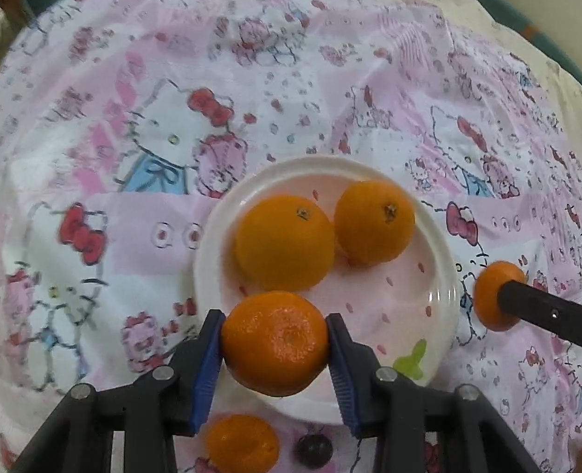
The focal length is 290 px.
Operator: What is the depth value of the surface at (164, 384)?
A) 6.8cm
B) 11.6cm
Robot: A
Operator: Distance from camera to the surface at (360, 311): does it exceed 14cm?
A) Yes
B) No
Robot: A
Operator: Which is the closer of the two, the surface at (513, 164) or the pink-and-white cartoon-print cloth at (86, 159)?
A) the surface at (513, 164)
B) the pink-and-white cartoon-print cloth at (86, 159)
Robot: B
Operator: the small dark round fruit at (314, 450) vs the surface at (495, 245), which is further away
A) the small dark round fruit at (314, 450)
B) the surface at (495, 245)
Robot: B
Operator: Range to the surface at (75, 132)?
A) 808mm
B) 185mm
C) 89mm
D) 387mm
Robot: B
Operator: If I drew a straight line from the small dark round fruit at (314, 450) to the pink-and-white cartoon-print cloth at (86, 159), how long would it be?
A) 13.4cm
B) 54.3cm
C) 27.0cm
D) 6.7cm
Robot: C
